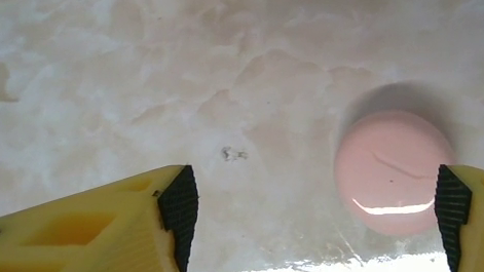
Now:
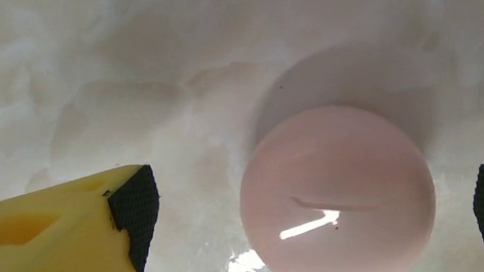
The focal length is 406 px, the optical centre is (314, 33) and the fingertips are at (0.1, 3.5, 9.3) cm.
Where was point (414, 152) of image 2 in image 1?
[453, 155]
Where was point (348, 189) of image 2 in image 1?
[406, 159]
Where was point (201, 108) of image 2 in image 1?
[332, 88]
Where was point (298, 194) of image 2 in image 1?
[375, 153]
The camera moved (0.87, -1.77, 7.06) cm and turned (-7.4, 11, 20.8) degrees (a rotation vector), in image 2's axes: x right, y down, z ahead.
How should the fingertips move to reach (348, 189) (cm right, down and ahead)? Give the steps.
In image 1: (406, 159)
Lens distortion: small
With the camera's turn undone = (406, 159) rotated by (7.4, -11, -20.8) degrees = (354, 77)
Disparity in y = 77 − 189 = -112 px
Pixels from centre = 77 − 33 = 44 px
Depth = (focal length × move down − pixels from centre × move ahead) / disparity = (406 × (-1.77) − 44 × 7.06) / (-112) = (-718.62 − 310.64) / (-112) = -1029.26 / (-112) = 9.2 cm
Right of the camera = (x − centre x) × depth / focal length = (348 − 314) × 9.2 / 406 = 0.8 cm
Down from the camera = (y − centre y) × depth / focal length = (189 − 33) × 9.2 / 406 = 3.5 cm
Offset = (right, down, depth) − fingertips = (0.8, 3.5, 9.2) − (0.1, 3.5, 9.3) = (0.7, 0.0, -0.1) cm
Between the fingers? yes
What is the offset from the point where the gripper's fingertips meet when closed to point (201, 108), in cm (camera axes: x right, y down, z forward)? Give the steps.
In image 1: (332, 88)
Lens distortion: small
With the camera's turn undone = (332, 88) rotated by (7.4, -11, -20.8) degrees = (264, 41)
Disparity in y = 41 − 108 = -67 px
Pixels from centre = 41 − 33 = 8 px
Depth = (focal length × move down − pixels from centre × move ahead) / disparity = (406 × (-1.77) − 8 × 7.06) / (-67) = (-718.62 − 56.48) / (-67) = -775.1 / (-67) = 11.6 cm
Right of the camera = (x − centre x) × depth / focal length = (201 − 314) × 11.6 / 406 = -3.2 cm
Down from the camera = (y − centre y) × depth / focal length = (108 − 33) × 11.6 / 406 = 2.1 cm
Offset = (right, down, depth) − fingertips = (-3.2, 2.1, 11.6) − (0.1, 3.5, 9.3) = (-3.3, -1.4, 2.3) cm
Between the fingers? no
